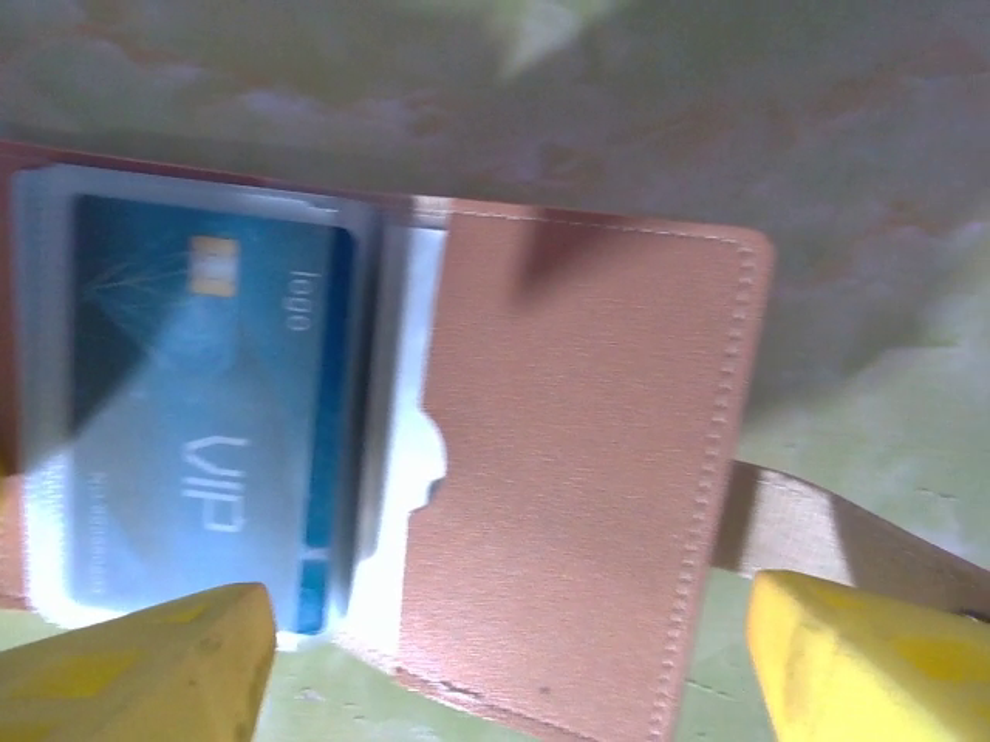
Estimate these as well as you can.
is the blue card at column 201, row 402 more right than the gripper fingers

no

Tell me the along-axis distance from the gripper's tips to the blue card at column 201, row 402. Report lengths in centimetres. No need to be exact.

4

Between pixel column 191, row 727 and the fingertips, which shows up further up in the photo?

the fingertips

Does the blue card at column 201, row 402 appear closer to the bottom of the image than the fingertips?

no

